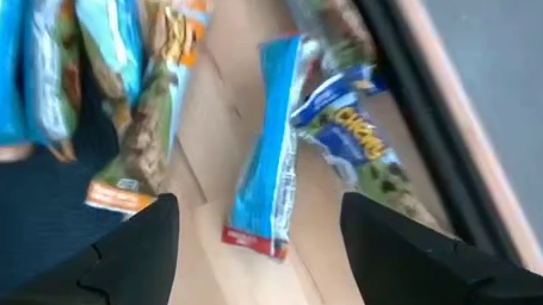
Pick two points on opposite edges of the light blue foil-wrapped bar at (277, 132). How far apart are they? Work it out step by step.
True size: about 11.8 cm
Edges: (253, 249), (298, 35)
Apparent size = sqrt((298 - 253)^2 + (249 - 35)^2) = 219 px
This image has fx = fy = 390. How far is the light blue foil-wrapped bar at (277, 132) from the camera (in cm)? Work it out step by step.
Distance = focal length * true size / apparent size = 390 * 11.8 / 219 = 21.0 cm
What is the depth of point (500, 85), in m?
0.37
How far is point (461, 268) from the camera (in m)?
0.07
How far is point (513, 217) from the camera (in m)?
0.21
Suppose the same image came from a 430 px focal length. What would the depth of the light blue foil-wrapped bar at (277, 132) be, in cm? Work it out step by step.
Distance = focal length * true size / apparent size = 430 * 11.8 / 219 = 23.2 cm
